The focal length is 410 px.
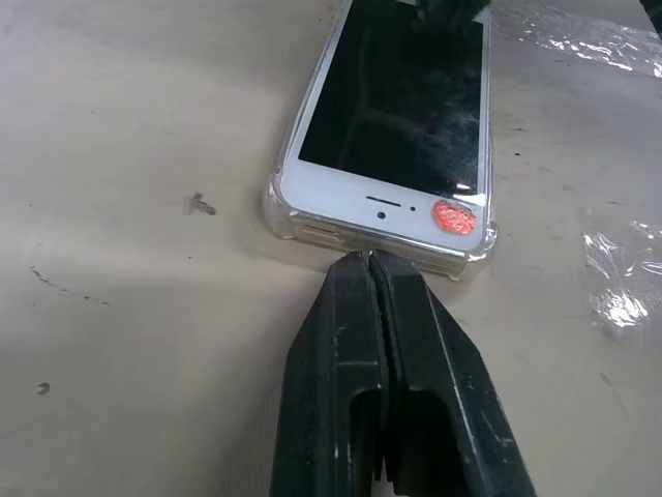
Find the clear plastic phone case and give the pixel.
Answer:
(278, 207)

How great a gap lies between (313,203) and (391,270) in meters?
0.026

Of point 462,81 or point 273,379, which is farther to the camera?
point 462,81

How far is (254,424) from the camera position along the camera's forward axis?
0.249ft

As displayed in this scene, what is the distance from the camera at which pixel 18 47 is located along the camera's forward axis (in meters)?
0.125

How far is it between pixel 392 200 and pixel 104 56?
10.3 centimetres

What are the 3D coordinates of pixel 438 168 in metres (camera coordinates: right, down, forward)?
(0.030, -0.023, 0.113)

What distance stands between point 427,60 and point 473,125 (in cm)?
3.1

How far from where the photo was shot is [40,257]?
90mm

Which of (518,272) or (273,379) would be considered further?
(518,272)

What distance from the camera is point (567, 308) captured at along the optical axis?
0.102 m

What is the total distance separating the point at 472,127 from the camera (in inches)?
4.89

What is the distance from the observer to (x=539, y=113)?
145mm

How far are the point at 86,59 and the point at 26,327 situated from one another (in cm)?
9.0

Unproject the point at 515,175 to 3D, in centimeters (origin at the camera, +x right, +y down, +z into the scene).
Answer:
(5.7, -2.3, 12.6)

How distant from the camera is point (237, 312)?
89 mm

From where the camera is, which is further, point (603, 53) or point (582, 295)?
point (603, 53)

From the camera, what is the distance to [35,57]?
0.405 ft
